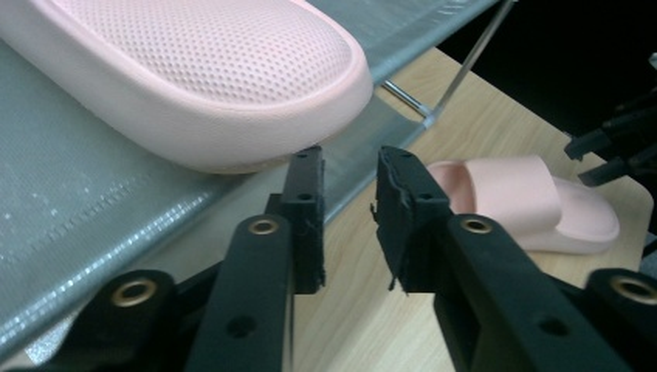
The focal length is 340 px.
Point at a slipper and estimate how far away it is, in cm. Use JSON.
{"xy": [553, 213], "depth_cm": 30.7}
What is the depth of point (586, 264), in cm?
37.3
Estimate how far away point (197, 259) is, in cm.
28.6
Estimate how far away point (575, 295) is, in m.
0.063
